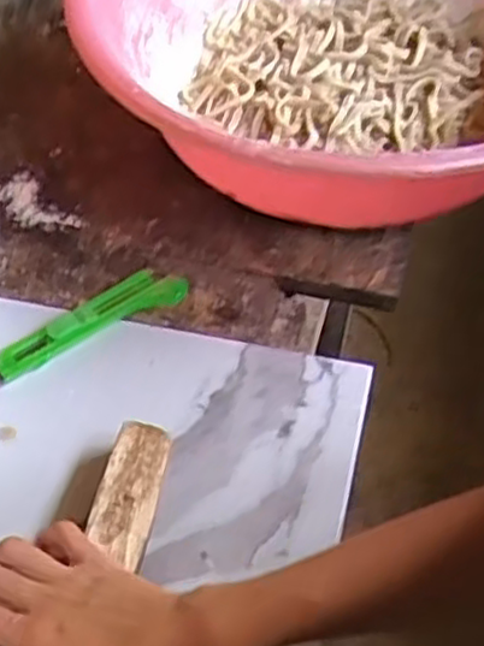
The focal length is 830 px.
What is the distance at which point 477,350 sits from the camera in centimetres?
171.8

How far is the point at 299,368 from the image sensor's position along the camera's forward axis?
1.821ft

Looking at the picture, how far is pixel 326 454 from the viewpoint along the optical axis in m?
0.515

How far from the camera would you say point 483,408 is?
1.806 meters

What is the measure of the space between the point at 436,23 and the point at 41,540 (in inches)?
22.37

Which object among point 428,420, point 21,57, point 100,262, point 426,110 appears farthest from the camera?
point 428,420

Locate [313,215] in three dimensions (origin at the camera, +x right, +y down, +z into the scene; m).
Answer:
(0.048, -0.071, 0.608)

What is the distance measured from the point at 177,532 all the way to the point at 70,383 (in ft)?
0.424

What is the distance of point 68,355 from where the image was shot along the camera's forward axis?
1.797ft

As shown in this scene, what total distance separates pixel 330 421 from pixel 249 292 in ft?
0.411

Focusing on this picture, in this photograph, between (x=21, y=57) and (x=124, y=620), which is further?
(x=21, y=57)

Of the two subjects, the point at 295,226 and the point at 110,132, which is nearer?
the point at 295,226

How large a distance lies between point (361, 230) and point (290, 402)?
16.0cm

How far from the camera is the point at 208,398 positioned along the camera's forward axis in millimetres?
540

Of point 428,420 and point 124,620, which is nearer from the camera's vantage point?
point 124,620

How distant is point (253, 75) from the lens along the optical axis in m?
0.714

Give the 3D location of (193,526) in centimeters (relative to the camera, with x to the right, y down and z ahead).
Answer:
(-2.9, 12.1, 48.1)

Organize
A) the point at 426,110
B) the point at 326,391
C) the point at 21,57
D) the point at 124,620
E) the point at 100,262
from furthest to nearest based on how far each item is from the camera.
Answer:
the point at 21,57 > the point at 426,110 > the point at 100,262 > the point at 326,391 > the point at 124,620

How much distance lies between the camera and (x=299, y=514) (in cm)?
49.0

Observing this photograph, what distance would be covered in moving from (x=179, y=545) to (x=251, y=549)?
42 millimetres

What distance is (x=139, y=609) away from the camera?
1.258ft

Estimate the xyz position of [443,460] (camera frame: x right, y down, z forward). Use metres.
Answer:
(0.360, 0.248, 1.500)

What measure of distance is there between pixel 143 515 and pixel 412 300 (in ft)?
4.015
